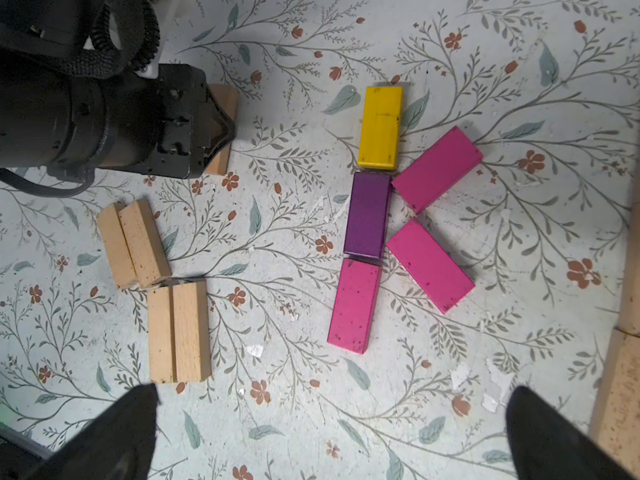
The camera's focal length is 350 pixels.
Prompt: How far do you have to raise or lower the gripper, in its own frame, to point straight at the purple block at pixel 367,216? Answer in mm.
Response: Down 38 millimetres

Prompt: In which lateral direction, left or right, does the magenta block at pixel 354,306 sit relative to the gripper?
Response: Right

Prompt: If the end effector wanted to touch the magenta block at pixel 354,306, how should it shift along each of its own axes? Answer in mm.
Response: Right 13 millimetres, down 91 millimetres and forward 140 millimetres

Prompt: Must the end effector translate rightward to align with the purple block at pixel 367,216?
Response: Yes

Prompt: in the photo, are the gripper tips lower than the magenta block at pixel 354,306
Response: Yes

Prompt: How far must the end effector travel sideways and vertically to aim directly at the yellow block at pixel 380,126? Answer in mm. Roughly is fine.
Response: Right 34 millimetres and up 17 millimetres

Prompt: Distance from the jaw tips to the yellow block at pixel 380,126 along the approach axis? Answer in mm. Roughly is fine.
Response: About 208 millimetres

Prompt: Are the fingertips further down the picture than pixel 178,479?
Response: No

